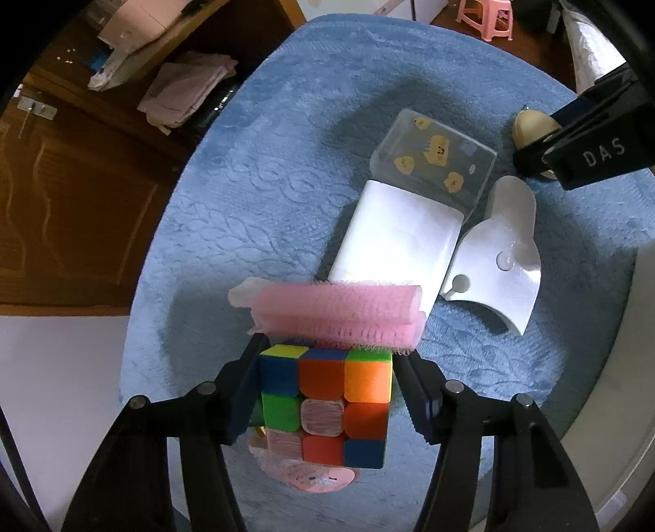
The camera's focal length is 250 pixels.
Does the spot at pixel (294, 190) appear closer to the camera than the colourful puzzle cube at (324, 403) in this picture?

No.

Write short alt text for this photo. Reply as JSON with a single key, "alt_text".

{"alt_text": "A black gripper around a colourful puzzle cube, with a pink hair roller and white items on a blue padded surface"}

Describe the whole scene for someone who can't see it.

A black gripper reaches over a rounded surface covered in blue fabric, with its jaws on either side of a colourful puzzle cube. Near the cube are a pink bristly hair roller, a white rectangular item, a clear case with yellow designs and a curved white plastic piece. Wooden furniture with folded cloth on it stands to the left, and a small pink stool is in the background.

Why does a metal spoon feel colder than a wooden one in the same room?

Metal conducts heat away from your hand faster than wood does.

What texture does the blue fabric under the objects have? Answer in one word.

Quilted

